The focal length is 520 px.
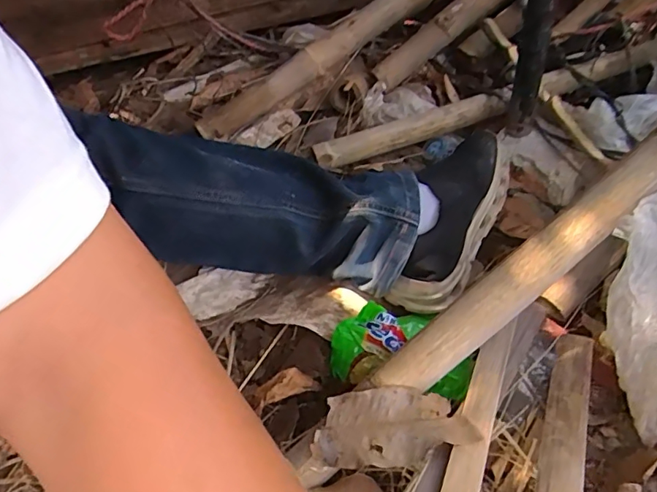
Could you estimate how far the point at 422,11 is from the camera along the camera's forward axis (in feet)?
3.836

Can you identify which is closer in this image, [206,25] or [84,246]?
[84,246]

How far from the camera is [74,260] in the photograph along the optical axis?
7.21 inches

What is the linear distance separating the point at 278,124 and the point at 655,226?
1.690 ft

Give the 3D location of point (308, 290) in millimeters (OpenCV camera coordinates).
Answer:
(-22, 50, 576)

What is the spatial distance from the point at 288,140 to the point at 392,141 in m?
0.164

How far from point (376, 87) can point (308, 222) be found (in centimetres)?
37.3

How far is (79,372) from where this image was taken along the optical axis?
0.564 ft

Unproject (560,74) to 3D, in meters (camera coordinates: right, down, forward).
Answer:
(0.390, -0.289, 0.854)

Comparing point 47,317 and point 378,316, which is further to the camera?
point 378,316

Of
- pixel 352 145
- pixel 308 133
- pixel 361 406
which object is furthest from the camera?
pixel 308 133

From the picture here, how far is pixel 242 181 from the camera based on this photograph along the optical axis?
55.4cm

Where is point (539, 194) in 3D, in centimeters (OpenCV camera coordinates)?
(28.1, -6.9, 67.6)

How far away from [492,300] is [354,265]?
0.162 m

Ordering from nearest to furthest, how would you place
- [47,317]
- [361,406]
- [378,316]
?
[47,317] → [361,406] → [378,316]

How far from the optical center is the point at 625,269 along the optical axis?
42.0 centimetres

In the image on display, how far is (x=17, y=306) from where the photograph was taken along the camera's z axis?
169mm

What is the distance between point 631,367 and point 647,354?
1.6 centimetres

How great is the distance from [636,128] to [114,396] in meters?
0.728

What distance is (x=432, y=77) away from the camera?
924 millimetres

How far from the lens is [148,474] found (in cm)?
17.6

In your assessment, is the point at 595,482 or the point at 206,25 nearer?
the point at 595,482

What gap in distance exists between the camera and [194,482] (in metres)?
0.174
